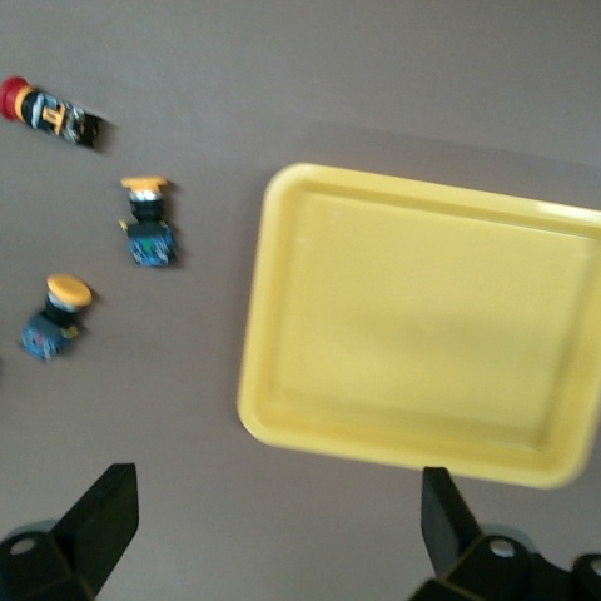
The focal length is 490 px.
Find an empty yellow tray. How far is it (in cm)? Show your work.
Position in the image: (445, 199)
Edge pixels: (415, 468), (462, 187)
Apparent size = sqrt((462 - 415)**2 + (468 - 187)**2) = 285 px
Actual size ~ 27.0 cm
Depth = focal length * actual size / apparent size = 490 * 27.0 / 285 = 46.4 cm
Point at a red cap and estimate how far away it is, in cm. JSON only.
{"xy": [49, 112], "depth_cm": 40.6}
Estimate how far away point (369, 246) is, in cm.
45.4
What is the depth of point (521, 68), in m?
0.416
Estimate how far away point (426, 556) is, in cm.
52.1
